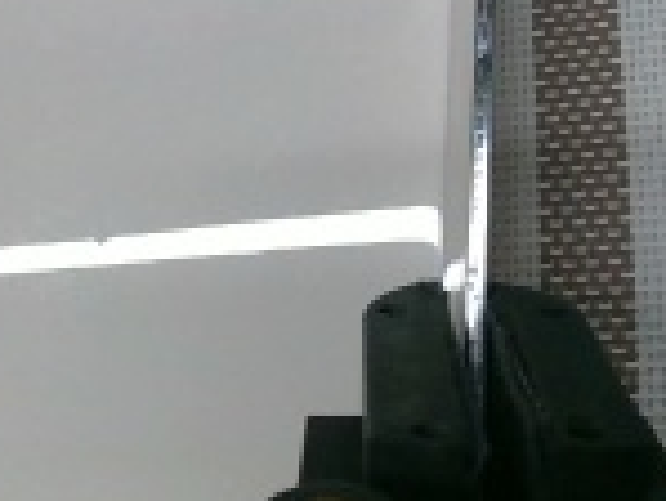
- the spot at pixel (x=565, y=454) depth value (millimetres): 68
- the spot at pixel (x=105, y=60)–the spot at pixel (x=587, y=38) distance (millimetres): 72
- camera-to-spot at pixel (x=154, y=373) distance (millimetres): 119
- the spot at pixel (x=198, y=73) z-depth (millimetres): 143
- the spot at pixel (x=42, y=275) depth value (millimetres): 136
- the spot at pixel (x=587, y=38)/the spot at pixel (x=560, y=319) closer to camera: spot at pixel (x=560, y=319)
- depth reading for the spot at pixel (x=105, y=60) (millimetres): 152
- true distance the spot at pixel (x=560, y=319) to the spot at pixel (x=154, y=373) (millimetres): 55
